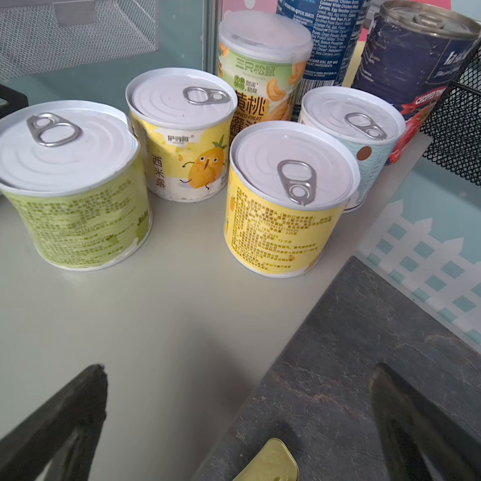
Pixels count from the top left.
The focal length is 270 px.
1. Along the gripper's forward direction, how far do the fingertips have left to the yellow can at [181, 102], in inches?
5.4 inches
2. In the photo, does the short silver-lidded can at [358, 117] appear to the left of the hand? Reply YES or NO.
NO
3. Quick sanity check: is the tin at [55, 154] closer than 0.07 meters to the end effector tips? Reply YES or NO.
NO
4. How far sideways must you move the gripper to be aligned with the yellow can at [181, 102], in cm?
left by 3.6 centimeters
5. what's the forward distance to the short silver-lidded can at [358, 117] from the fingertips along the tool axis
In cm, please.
14.9 centimeters
